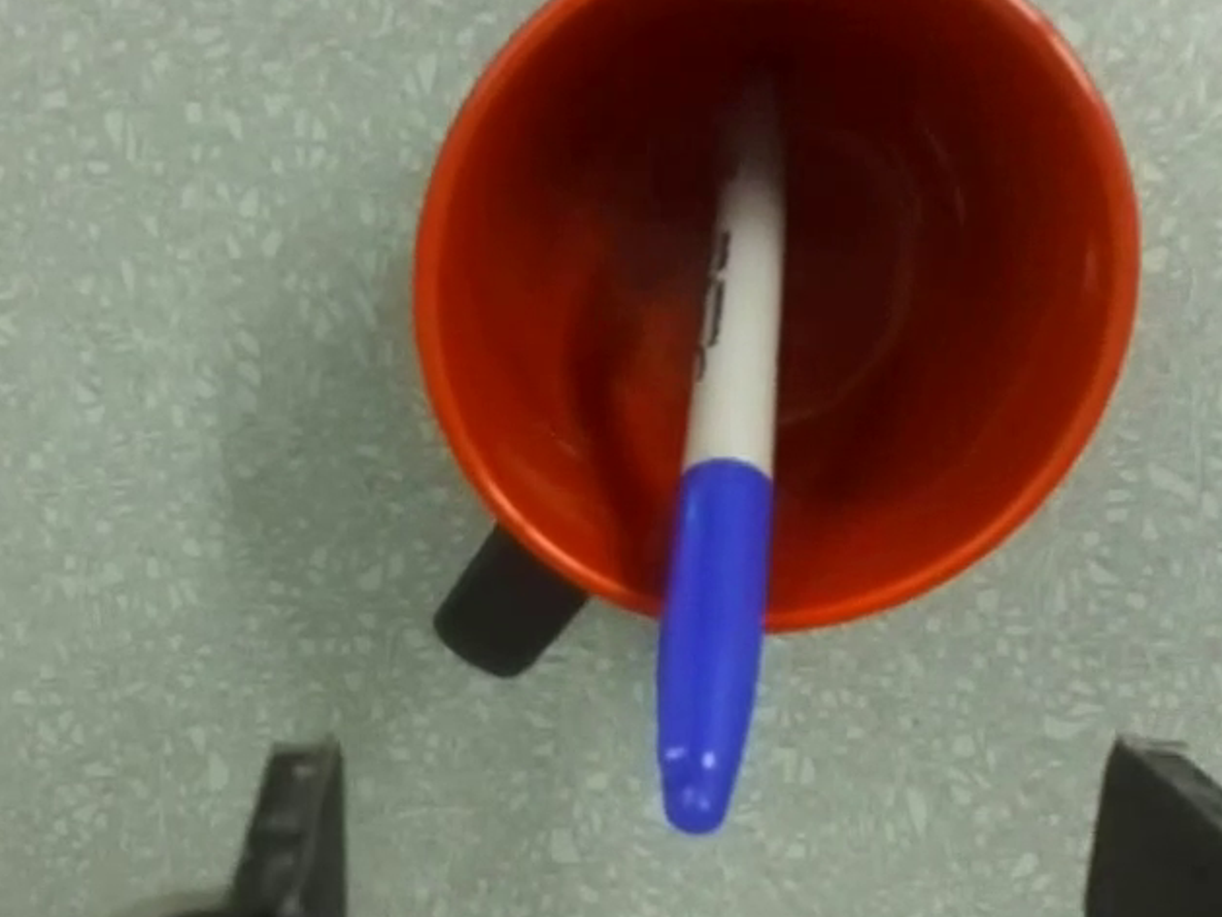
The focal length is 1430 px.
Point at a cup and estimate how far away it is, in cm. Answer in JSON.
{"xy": [962, 214], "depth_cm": 22.6}
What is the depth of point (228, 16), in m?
0.262
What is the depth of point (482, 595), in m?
0.230
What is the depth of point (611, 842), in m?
0.294
